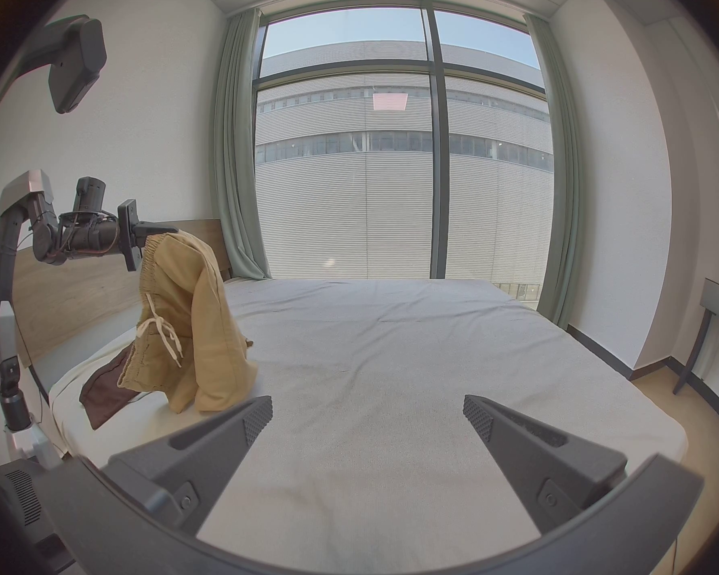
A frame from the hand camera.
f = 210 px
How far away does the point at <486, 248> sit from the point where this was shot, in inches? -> 53.8 in
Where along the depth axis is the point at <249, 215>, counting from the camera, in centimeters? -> 136.7 cm
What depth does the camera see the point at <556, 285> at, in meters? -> 1.197 m
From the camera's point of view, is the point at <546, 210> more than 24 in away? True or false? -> True
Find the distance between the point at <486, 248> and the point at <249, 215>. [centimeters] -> 173.7 cm
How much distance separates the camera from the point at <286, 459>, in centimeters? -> 28.6 cm
